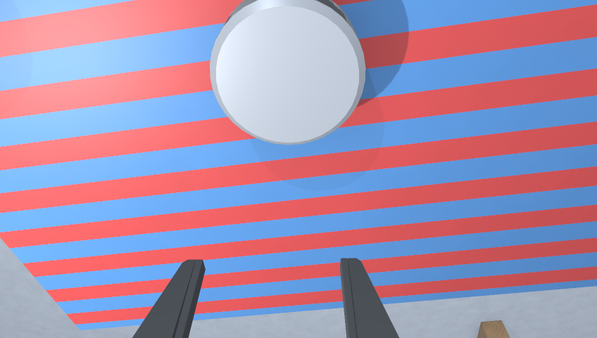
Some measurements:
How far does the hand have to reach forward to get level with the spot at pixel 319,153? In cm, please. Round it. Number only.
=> 16
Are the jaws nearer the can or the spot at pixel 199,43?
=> can
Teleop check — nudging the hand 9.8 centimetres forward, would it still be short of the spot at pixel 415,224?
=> yes
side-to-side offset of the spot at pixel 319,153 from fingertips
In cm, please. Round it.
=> right by 2
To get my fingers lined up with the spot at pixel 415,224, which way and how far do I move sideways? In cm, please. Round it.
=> right by 10
